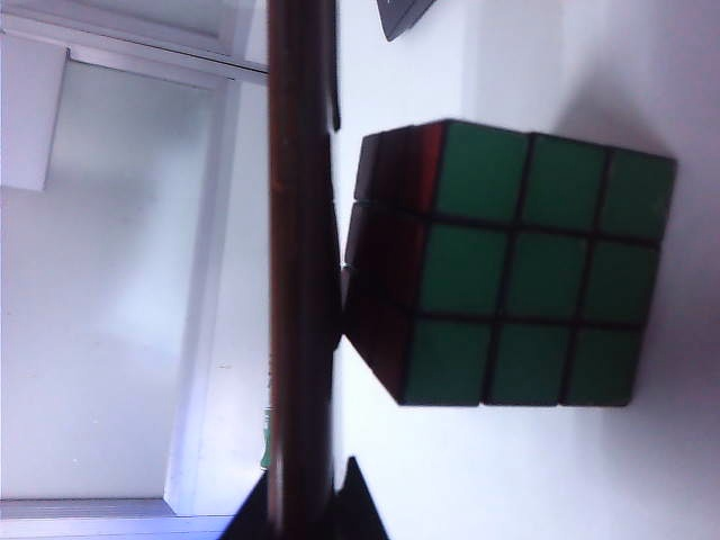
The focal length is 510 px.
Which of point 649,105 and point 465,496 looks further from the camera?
point 465,496

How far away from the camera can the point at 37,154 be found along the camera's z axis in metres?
0.62

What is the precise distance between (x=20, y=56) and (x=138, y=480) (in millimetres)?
538

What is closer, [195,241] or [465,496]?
[465,496]

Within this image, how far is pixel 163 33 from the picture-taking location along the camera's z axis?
25.58 inches

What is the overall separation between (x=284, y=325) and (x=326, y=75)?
38 mm

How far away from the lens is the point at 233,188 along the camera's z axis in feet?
2.24

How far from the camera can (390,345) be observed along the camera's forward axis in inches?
4.26

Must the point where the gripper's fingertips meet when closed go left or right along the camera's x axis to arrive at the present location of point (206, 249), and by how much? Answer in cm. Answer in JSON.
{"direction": "left", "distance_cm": 19.9}

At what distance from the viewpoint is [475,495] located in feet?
0.61

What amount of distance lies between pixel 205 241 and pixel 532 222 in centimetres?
61.3

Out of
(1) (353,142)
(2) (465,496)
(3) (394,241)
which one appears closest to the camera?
(3) (394,241)

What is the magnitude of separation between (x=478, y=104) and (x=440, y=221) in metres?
0.13

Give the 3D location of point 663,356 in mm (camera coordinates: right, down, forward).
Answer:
(68, 20, 117)

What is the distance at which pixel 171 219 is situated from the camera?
2.209 ft

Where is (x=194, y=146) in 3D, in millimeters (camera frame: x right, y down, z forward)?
(-233, -164, 694)

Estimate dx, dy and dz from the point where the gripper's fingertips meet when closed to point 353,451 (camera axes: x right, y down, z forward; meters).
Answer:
(0.001, 0.076, 0.222)

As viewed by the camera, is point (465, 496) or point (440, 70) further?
point (440, 70)

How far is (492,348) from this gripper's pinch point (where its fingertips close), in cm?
4.2

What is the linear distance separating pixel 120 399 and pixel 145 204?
247mm

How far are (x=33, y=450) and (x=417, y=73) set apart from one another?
23.99 inches

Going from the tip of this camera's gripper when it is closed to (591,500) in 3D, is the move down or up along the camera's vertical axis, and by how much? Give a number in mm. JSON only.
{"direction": "down", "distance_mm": 24}

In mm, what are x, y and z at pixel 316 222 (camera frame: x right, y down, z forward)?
(-7, -7, 75)

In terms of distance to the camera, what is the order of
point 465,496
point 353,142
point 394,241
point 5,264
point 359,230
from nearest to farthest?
point 394,241
point 359,230
point 465,496
point 353,142
point 5,264

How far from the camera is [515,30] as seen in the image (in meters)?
0.19

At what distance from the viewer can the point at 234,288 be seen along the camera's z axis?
668 millimetres

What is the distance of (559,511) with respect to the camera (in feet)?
0.48
